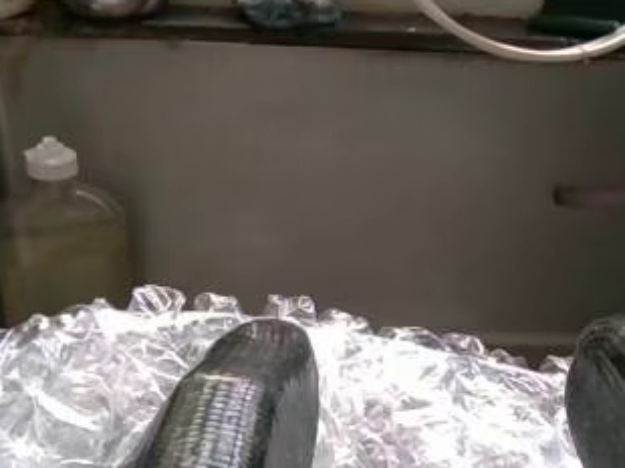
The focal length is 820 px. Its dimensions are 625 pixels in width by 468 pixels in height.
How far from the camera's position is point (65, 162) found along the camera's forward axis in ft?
1.640

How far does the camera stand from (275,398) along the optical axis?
77 mm

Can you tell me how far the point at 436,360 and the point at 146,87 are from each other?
43.9cm

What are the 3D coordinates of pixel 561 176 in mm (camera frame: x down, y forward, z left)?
(-41, 558, -177)

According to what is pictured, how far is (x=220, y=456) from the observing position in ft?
0.214

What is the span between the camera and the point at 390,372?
13.1cm

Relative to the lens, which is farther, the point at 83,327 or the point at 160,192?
the point at 160,192

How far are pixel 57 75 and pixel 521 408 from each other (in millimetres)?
472

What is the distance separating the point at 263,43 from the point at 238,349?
454 mm

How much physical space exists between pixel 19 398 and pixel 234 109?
0.430 m

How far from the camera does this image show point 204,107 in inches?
21.41

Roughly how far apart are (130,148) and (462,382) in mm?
455

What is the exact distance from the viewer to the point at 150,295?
0.142 m

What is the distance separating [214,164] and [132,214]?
0.227ft

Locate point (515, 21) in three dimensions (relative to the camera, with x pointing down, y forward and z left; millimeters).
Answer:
(-151, 568, -144)

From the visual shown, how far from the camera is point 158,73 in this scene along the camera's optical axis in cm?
53.6

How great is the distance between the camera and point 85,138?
553mm

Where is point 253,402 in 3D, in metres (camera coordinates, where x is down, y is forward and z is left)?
(0.015, 0.073, 0.005)

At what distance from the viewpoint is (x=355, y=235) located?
57.7 centimetres
